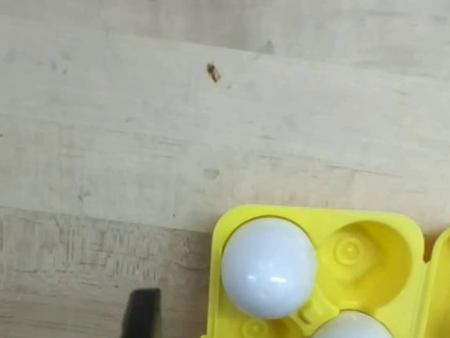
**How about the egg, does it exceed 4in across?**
No

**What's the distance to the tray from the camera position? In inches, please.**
11.9in

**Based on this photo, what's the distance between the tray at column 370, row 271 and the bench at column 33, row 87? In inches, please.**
7.7in

